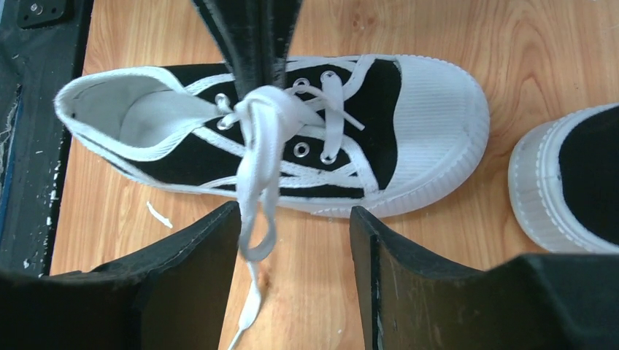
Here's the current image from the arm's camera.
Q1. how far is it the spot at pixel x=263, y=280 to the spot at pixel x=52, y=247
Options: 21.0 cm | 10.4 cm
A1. 21.0 cm

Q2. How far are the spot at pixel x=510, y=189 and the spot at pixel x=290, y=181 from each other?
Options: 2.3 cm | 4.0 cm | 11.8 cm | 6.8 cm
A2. 11.8 cm

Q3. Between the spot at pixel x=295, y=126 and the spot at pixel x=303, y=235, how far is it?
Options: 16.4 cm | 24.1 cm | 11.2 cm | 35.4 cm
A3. 11.2 cm

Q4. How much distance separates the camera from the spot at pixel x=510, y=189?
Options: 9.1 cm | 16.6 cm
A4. 16.6 cm

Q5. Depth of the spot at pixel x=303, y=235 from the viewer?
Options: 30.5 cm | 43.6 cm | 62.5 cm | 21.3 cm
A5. 21.3 cm

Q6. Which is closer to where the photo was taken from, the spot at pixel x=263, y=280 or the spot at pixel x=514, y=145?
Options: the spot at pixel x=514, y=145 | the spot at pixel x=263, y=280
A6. the spot at pixel x=514, y=145

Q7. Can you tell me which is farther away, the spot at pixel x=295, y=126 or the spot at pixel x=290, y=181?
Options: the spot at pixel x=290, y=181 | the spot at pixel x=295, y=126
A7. the spot at pixel x=290, y=181

